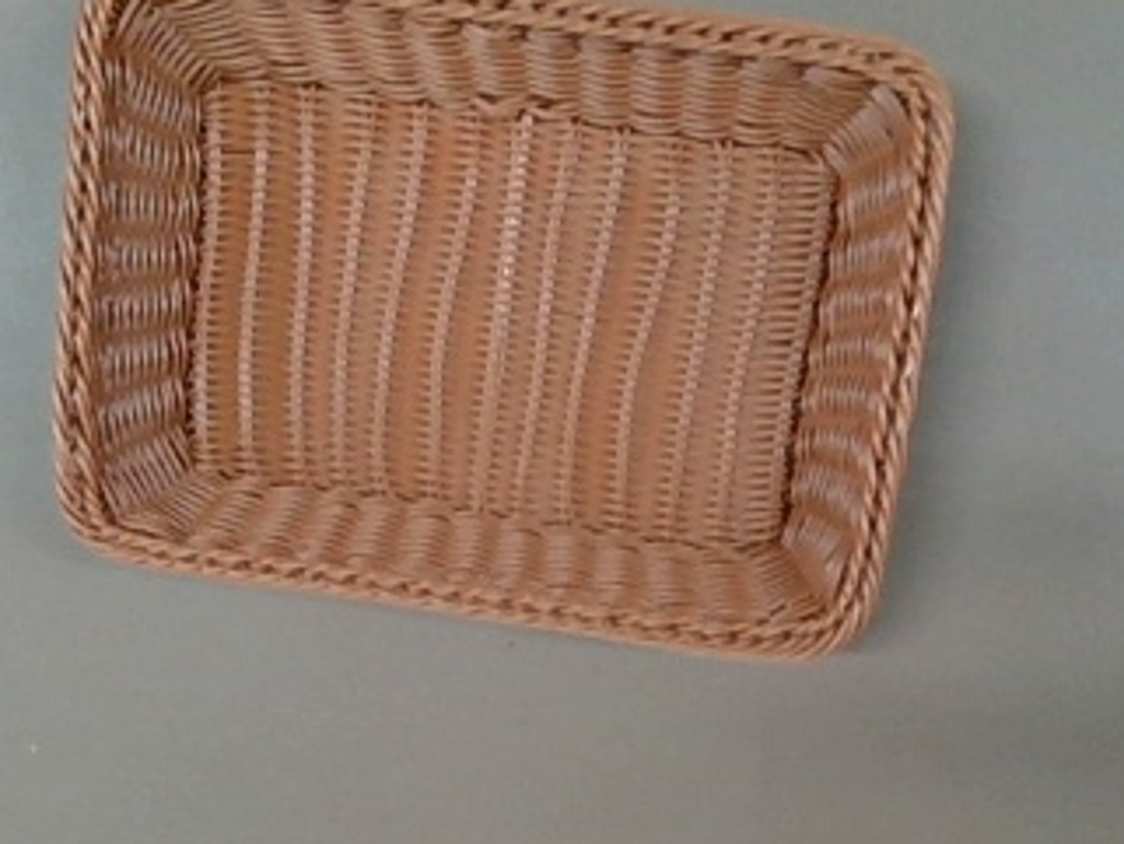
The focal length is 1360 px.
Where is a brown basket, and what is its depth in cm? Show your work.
Location: (491, 299)
Edge pixels: (64, 243), (914, 360)
Span in pixels = sqrt((914 - 64)**2 + (360 - 243)**2) = 858 px
True span ~ 34.4 cm
Depth = focal length * true span / span in pixels = 1360 * 34.4 / 858 = 54.5 cm
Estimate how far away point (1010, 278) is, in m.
0.59
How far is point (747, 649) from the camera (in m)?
0.56
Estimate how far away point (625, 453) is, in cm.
60.7
